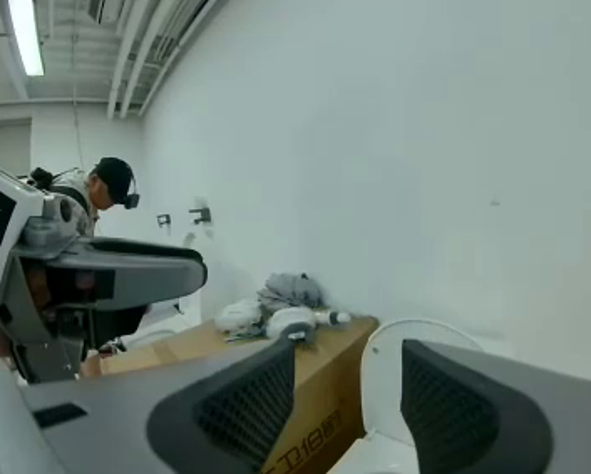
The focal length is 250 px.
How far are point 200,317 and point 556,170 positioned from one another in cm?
165.2

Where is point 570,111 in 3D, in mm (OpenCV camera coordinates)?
(599, -274, 318)

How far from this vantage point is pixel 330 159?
2.901 feet

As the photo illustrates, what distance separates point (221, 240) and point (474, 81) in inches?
63.62

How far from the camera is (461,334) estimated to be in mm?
431

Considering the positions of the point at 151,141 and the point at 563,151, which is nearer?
the point at 563,151

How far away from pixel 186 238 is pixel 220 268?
344 millimetres

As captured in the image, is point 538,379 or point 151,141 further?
point 151,141

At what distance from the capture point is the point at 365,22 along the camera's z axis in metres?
0.658

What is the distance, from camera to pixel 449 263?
0.623 m

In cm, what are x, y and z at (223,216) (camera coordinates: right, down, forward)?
(-46.5, -12.5, 163.6)

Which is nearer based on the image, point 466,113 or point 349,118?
point 466,113

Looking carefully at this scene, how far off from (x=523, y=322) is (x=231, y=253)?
4.981ft

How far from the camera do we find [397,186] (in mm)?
705

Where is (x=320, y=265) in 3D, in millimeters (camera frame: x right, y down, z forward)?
(100, 117, 1026)

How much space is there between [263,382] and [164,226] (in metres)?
3.172

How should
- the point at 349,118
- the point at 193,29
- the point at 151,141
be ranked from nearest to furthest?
the point at 349,118 < the point at 193,29 < the point at 151,141

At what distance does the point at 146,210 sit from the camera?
11.229 feet

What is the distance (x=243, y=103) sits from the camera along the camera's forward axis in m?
1.268

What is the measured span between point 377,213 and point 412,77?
43.4cm

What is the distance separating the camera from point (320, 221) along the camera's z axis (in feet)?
3.209

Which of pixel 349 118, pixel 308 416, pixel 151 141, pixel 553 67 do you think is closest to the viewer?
pixel 553 67

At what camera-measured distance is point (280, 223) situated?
1.180 meters
